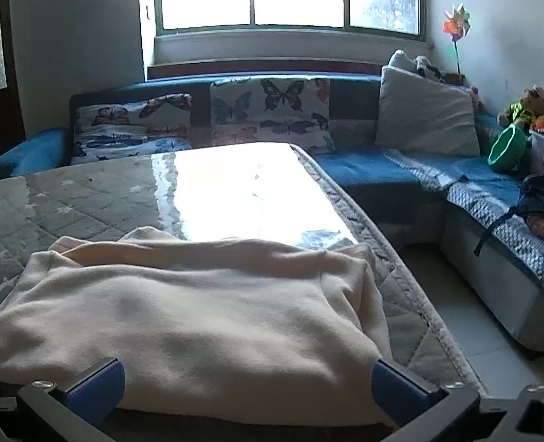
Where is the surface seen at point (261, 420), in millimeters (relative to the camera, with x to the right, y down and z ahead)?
(-4, 93, 163)

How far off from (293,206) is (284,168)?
5.34 inches

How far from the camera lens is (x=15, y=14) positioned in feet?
5.250

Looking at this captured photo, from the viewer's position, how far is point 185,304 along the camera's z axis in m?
0.224

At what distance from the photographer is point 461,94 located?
1.945 m

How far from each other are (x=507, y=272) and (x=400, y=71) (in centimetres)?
131.4

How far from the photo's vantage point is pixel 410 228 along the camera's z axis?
156.7 centimetres

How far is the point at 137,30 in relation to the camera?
5.974 ft

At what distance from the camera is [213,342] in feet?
0.617

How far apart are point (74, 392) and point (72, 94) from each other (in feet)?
7.300

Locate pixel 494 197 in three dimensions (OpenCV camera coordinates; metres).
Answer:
(0.870, -0.118, 1.315)

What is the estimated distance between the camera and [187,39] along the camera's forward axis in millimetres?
2430

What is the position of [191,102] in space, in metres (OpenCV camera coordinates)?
(-0.400, -0.618, 1.870)

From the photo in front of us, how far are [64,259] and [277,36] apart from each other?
8.619 feet

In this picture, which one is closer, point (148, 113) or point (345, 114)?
point (148, 113)

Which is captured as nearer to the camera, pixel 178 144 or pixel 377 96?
pixel 178 144

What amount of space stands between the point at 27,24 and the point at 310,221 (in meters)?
2.225

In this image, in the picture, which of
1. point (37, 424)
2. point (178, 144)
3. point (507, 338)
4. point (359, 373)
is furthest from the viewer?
point (178, 144)

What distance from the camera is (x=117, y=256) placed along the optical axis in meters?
0.282

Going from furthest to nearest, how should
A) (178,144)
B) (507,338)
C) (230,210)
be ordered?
1. (178,144)
2. (507,338)
3. (230,210)

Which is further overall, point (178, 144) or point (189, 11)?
point (189, 11)

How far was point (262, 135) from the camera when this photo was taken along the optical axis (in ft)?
6.094

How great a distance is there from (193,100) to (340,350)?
1877mm
